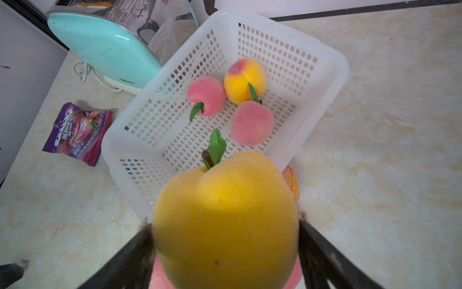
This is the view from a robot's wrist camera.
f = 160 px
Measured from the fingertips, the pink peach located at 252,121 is 194 mm away.
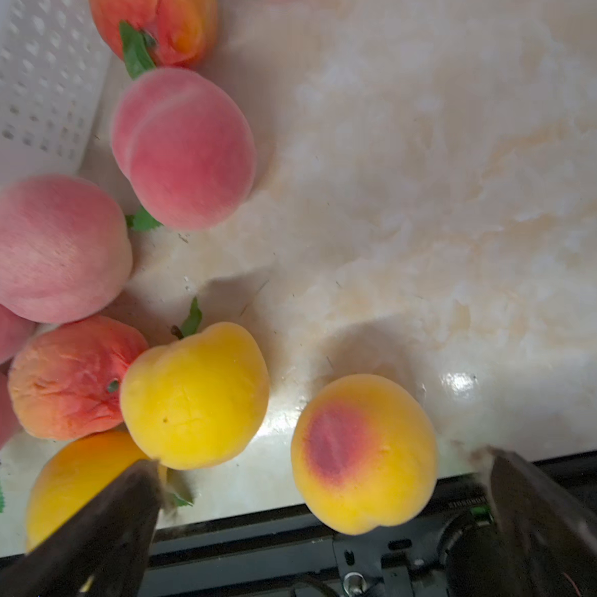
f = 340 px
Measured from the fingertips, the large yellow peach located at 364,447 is 83 mm away.
